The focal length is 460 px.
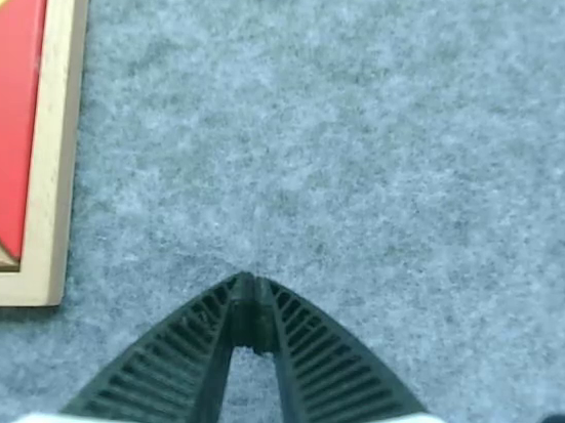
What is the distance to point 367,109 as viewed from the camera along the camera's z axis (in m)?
0.147

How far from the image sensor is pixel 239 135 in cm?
14.9

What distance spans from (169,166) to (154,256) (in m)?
0.029

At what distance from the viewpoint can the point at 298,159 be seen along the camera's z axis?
14.6cm

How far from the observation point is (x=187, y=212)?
0.479 feet

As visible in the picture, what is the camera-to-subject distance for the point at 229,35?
15.4 cm

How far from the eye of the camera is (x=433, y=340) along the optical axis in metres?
0.135

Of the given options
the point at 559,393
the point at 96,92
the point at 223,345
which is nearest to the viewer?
the point at 223,345

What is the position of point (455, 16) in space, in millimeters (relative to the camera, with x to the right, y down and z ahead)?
(56, -63, 149)

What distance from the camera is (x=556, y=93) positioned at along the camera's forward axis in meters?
0.142

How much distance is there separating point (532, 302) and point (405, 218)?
0.140 feet

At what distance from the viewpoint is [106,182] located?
0.150m

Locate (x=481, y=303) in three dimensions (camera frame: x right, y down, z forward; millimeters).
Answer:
(58, 27, 136)

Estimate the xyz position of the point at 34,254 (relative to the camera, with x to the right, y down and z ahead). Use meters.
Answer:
(-0.074, 0.013, 0.138)

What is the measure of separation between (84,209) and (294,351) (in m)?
0.088

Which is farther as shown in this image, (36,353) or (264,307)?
(36,353)

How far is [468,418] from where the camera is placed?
0.432ft

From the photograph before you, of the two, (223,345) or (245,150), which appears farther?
(245,150)

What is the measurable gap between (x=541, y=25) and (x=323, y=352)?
0.410 ft

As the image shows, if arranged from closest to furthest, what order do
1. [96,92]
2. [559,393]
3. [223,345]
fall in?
1. [223,345]
2. [559,393]
3. [96,92]

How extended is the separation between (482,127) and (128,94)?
11.4 centimetres
